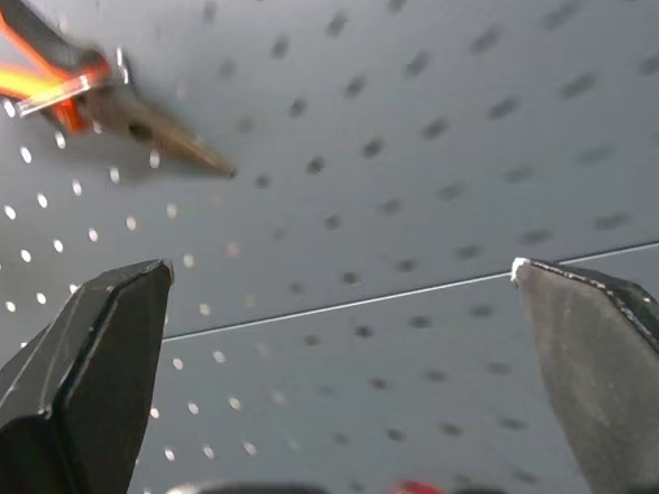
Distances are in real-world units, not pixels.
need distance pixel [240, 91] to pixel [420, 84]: Around 2.8 inches.
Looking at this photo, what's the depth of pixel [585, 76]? Around 7.0 inches.
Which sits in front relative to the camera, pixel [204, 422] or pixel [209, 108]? Pixel [209, 108].
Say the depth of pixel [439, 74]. Around 7.4 inches.
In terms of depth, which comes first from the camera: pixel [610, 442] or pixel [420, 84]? Pixel [610, 442].
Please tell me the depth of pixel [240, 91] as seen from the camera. Around 8.1 inches.
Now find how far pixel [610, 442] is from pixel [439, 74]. Around 5.6 inches.
